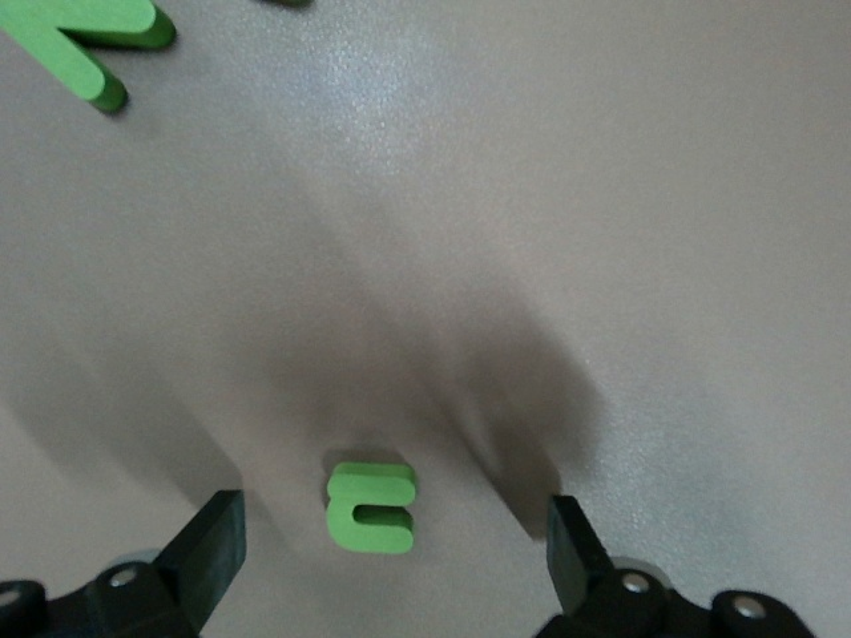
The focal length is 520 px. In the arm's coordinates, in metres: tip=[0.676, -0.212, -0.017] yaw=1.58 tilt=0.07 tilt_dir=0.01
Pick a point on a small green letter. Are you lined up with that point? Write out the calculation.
Small green letter: at (370, 492)
Going straight down, the gripper lands at: (397, 519)
Gap right in the image ≈ -0.005 m
Gap up in the image ≈ 0.020 m
Image right, in the arm's axes = (cos(yaw), sin(yaw)) = (cos(1.58), sin(1.58)) = (-0.009, 1.000)
Image up, in the arm's axes = (-sin(yaw), cos(yaw)) = (-1.000, -0.009)
Move = gap right × image right + gap up × image up = -0.005 × (-0.009, 1.000) + 0.020 × (-1.000, -0.009) = (-0.020, -0.005) m
Target = tip + move = (0.676, -0.212) + (-0.020, -0.005) = (0.656, -0.217) m
Distance to move = √((-0.020)² + (-0.005)²) = 0.021 m
Lined up (within 0.02 m)? 0.021 ≥ 0.02, so no
